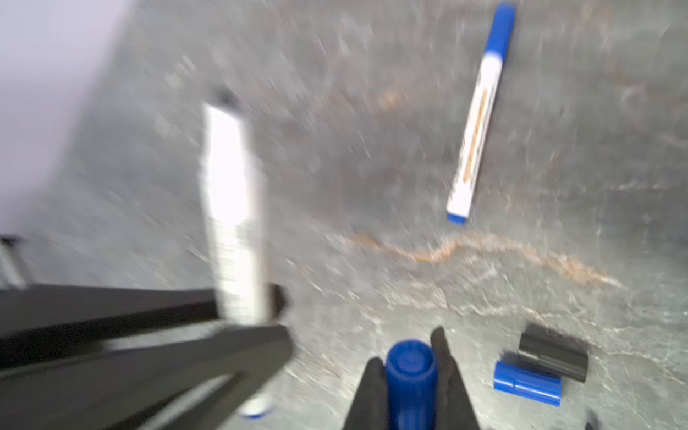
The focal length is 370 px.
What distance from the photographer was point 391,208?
26.1cm

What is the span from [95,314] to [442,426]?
11.4cm

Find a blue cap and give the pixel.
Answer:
[409,412]

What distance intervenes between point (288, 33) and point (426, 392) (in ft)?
1.070

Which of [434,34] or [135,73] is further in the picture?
[135,73]

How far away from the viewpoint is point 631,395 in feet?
0.571

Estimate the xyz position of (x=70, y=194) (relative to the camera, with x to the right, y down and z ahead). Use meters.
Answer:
(-0.317, -0.028, 0.507)

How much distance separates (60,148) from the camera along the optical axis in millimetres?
553

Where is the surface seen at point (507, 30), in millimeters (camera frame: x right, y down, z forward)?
(106, -112, 214)

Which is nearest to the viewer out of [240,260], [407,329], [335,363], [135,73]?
[240,260]

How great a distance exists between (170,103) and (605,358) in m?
0.439

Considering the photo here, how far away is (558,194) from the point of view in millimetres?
199

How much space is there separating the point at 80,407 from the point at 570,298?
20.6 centimetres

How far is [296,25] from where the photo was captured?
33.5 centimetres

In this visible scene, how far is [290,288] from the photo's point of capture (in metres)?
0.303

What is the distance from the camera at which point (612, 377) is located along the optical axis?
7.06 inches

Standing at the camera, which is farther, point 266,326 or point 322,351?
point 322,351

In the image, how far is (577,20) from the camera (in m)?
0.199
